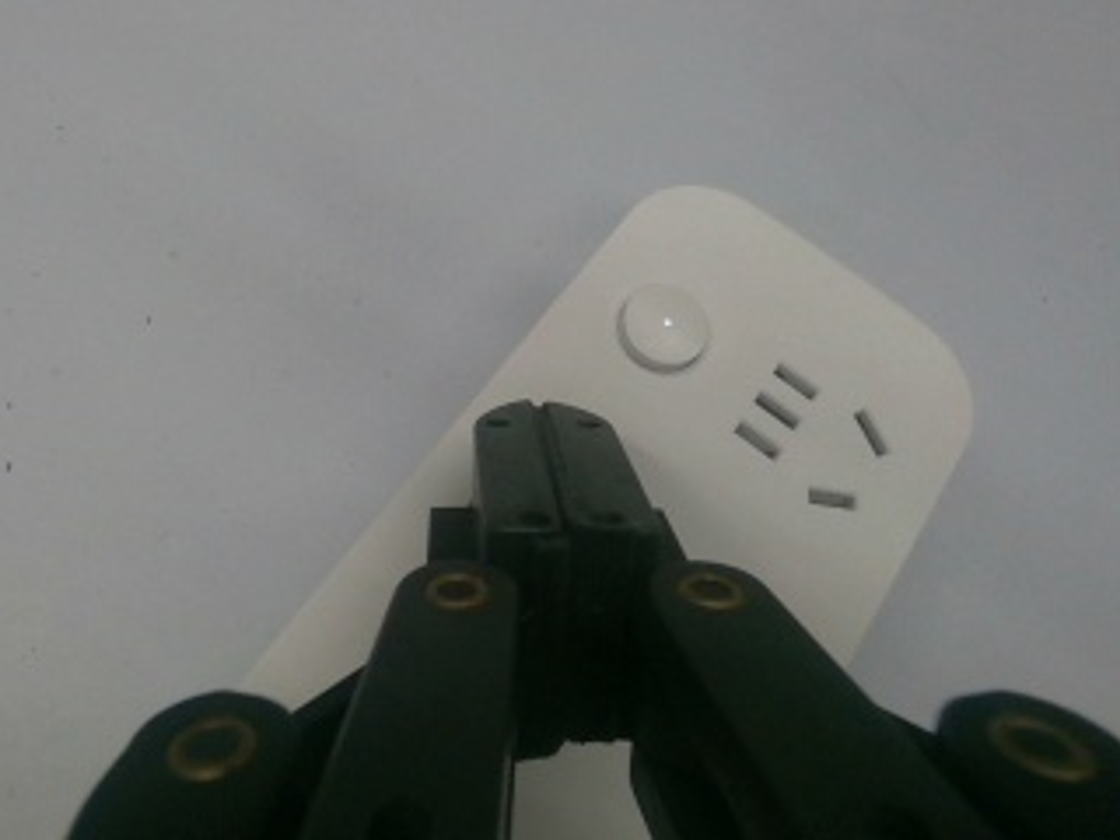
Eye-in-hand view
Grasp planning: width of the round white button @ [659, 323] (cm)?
1.4 cm.
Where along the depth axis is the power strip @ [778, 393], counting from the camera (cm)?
12.2 cm.
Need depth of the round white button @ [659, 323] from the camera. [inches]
4.8 in.
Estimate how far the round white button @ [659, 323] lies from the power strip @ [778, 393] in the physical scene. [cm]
2.2 cm.
